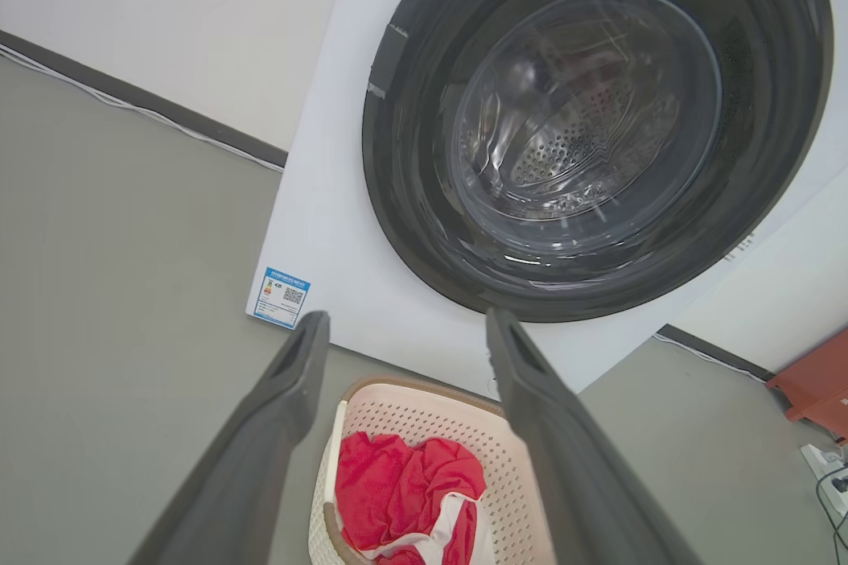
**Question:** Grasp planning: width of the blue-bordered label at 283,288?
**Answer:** 71 millimetres

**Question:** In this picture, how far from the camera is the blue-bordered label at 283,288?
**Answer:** 623 millimetres

